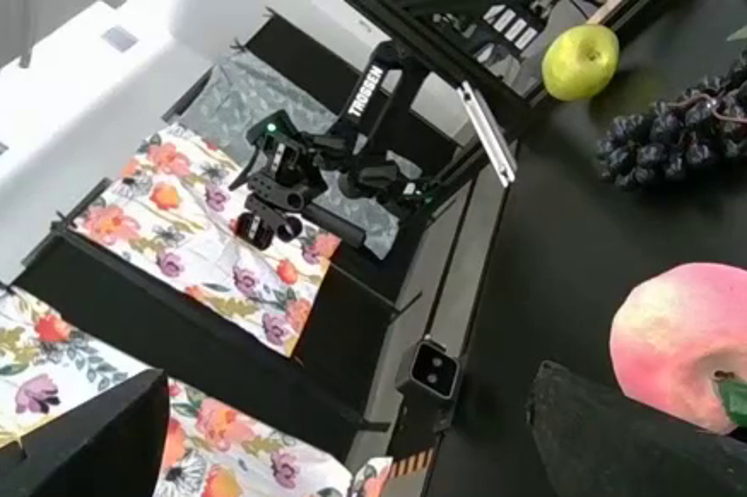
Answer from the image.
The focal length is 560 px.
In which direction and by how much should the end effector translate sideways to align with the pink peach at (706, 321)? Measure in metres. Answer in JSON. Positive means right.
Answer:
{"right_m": 0.148}
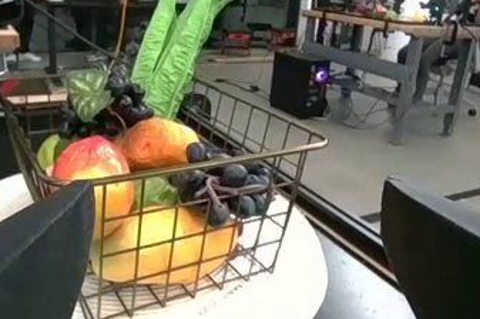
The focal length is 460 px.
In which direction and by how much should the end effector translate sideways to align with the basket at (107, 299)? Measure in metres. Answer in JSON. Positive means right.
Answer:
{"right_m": -0.083}
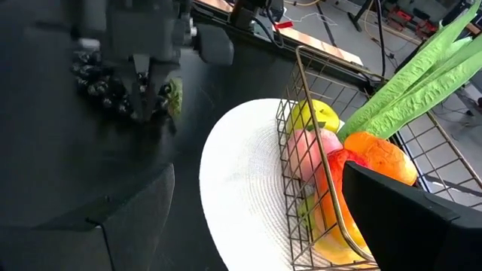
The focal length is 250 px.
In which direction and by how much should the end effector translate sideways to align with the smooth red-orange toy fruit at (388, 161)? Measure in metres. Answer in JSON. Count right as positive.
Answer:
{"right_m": 0.161}
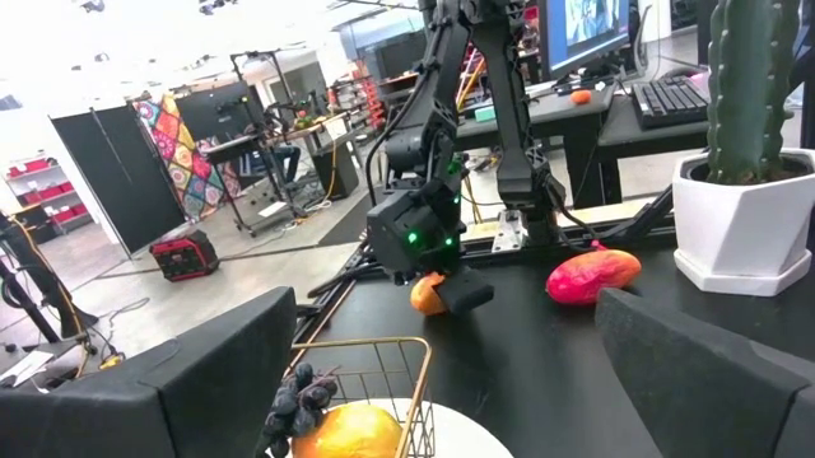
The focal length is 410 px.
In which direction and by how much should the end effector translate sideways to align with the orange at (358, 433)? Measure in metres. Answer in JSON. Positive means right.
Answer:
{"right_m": -0.057}
